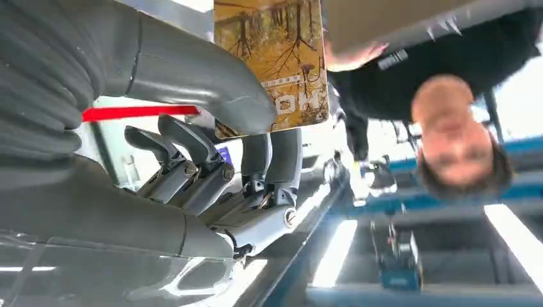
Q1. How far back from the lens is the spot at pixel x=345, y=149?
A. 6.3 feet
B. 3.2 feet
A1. A

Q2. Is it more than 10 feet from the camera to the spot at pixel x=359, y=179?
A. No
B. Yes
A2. A

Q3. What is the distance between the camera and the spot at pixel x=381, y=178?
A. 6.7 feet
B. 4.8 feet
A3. A

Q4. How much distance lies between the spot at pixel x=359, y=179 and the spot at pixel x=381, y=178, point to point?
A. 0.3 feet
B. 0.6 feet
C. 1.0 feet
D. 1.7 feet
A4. B

